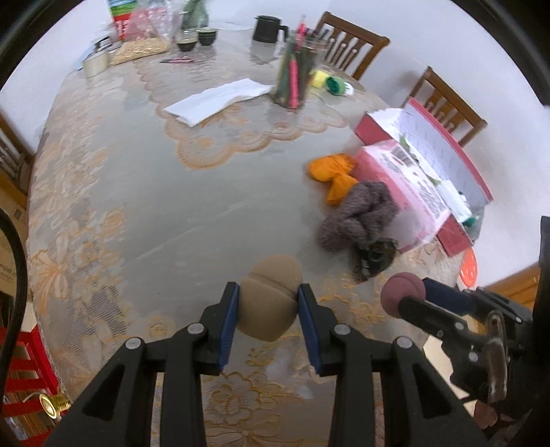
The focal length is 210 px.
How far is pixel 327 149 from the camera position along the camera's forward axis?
0.281 m

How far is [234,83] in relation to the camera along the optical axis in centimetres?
32.2

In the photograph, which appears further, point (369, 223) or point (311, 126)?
point (311, 126)

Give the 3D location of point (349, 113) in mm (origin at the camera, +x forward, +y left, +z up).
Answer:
(349, -167, 242)

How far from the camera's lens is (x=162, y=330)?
15.3cm

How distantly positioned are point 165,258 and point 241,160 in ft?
0.465

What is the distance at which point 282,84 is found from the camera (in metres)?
0.276

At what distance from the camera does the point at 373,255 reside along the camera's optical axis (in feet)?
0.630

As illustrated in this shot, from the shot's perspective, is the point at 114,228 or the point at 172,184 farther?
the point at 172,184

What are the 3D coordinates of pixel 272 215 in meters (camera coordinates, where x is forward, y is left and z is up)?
(0.218, -0.006, 0.020)

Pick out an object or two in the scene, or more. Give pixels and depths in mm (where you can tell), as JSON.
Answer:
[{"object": "grey yarn skein", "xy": [357, 214], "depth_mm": 167}, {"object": "dark patterned scrunchie", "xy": [376, 256], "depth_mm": 190}, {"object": "pink tissue pack", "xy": [408, 182], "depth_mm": 211}, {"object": "open red box", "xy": [457, 237]}, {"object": "orange cloth", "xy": [333, 171], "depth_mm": 229}, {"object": "pencil holder", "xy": [295, 75], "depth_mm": 254}]

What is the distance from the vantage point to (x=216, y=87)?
309 mm

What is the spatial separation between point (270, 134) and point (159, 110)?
18.5cm

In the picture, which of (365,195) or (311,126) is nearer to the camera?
(365,195)

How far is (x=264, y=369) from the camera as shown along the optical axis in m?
0.156

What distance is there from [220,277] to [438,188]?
0.371 m

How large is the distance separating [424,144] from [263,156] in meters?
0.368

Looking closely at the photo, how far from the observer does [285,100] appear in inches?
11.71
